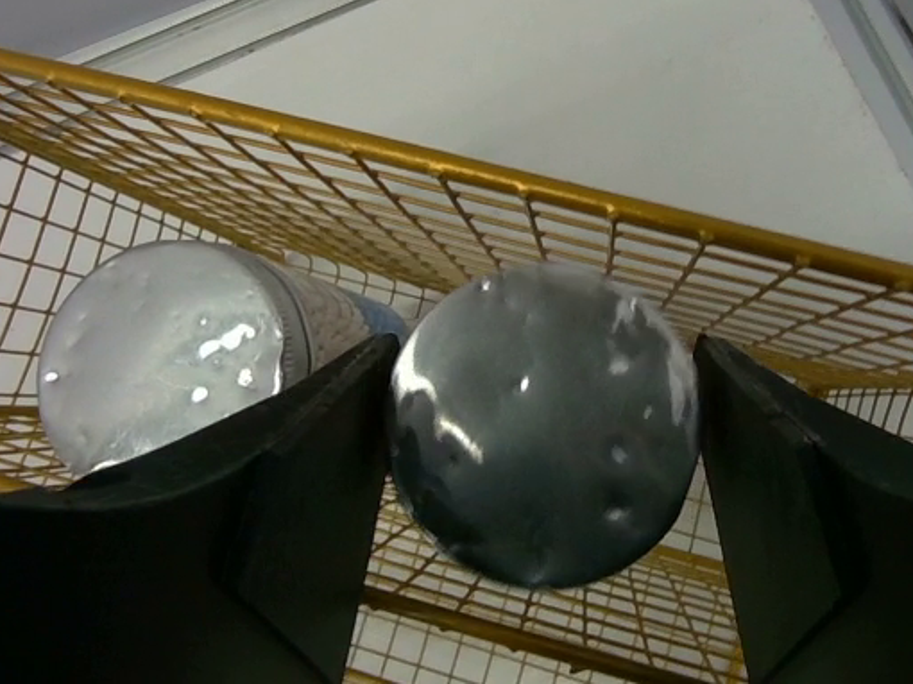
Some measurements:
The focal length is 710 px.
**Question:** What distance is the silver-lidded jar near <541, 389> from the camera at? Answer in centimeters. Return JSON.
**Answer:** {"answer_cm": 11.1}

